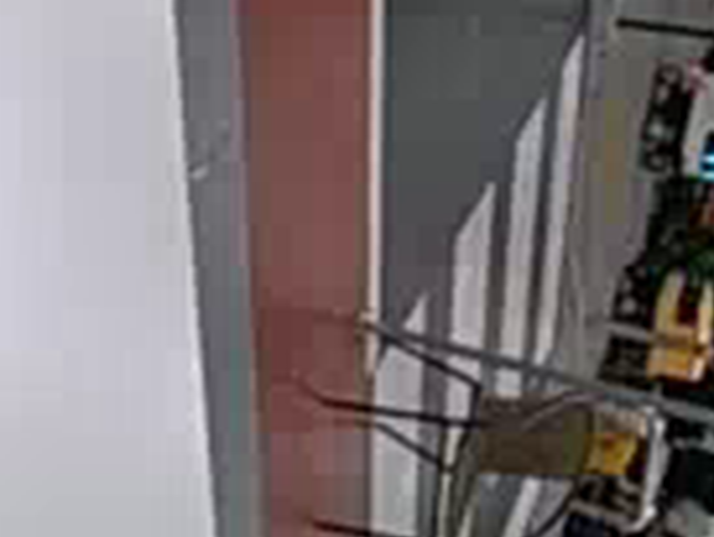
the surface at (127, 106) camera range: 0.59 m.
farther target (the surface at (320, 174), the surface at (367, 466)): The surface at (367, 466).
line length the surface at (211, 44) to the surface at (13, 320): 2.07 m.
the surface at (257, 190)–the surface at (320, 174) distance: 0.42 m.
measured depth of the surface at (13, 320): 0.53 m.
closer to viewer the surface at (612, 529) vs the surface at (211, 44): The surface at (211, 44).
